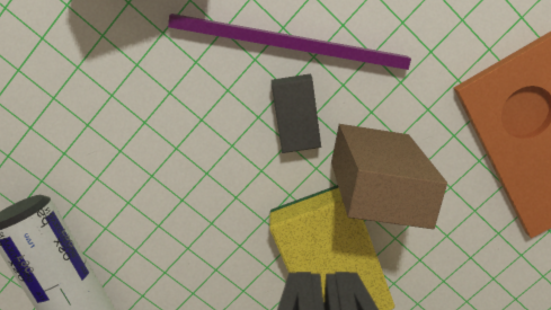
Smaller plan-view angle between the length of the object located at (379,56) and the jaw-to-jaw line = 9°
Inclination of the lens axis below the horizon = 72°
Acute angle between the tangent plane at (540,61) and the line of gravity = 90°
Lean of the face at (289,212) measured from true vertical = 0°
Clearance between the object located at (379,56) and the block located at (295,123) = 1.7cm
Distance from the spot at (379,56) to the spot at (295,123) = 7.9cm
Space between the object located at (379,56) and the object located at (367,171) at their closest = 5.1cm
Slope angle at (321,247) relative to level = 0°
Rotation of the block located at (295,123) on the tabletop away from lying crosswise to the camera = 81°
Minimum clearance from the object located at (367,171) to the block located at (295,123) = 1.3cm
